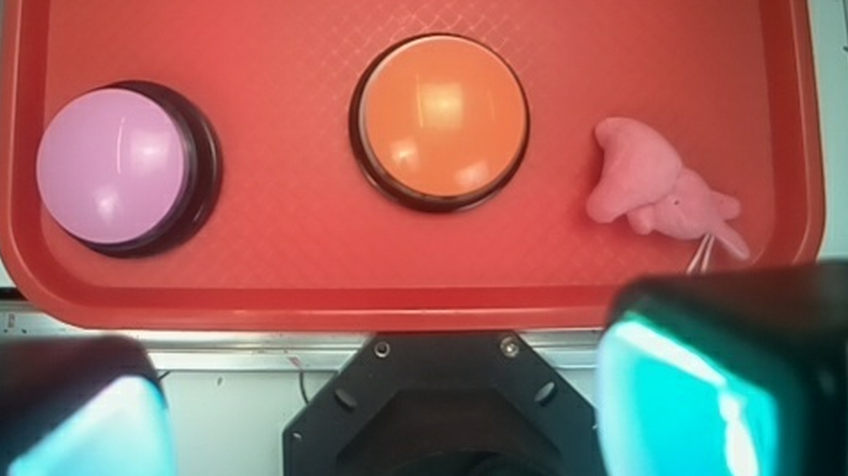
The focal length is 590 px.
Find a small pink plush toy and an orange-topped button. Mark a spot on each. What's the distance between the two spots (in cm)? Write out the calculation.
Small pink plush toy: pixel (658, 186), depth ~ 28.1 cm
Orange-topped button: pixel (440, 120), depth ~ 26.3 cm
Difference across the image ~ 11.1 cm
Depth difference = 28.1 - 26.3 = 1.8 cm
Distance = sqrt(difference across the image**2 + depth difference**2) = sqrt(11.1**2 + 1.8**2) = 11.2 cm
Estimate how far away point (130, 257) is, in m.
0.289
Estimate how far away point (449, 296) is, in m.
0.287
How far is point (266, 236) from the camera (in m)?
0.291
